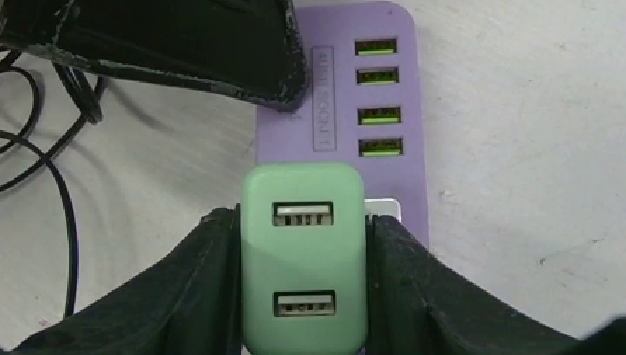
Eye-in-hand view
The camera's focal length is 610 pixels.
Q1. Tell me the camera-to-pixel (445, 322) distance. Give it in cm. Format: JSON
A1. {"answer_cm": 7.9}

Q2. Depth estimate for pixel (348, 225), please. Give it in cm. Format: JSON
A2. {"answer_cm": 12.3}

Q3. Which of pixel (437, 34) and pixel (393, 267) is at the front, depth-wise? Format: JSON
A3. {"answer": "pixel (393, 267)"}

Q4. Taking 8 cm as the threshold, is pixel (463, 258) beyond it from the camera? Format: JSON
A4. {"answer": true}

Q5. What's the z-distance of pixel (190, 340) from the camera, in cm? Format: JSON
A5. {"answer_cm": 9.0}

